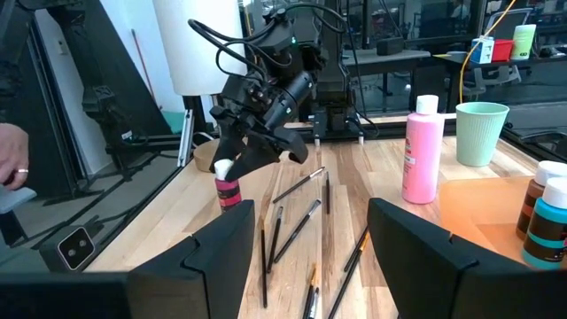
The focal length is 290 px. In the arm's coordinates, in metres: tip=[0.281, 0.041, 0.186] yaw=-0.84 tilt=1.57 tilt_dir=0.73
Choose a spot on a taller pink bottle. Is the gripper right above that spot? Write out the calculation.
Taller pink bottle: pixel (426, 122)
Where the gripper would land: below the picture
Error right in the picture ≈ 0.173 m
Error up in the picture ≈ 0.293 m
Picture right, in the arm's axes = (cos(yaw), sin(yaw)) = (cos(-0.84), sin(-0.84)) = (0.667, -0.745)
Picture up, in the arm's axes = (-sin(yaw), cos(yaw)) = (0.745, 0.667)
Move = error right * picture right + error up * picture up = 0.173 * (0.667, -0.745) + 0.293 * (0.745, 0.667) = (0.334, 0.067) m
Target = tip + move = (0.281, 0.041) + (0.334, 0.067) = (0.615, 0.108) m
Distance to move = sqrt(0.334^2 + 0.067^2) = 0.341 m
Lined up (within 0.02 m)? 0.341 >= 0.02, so no
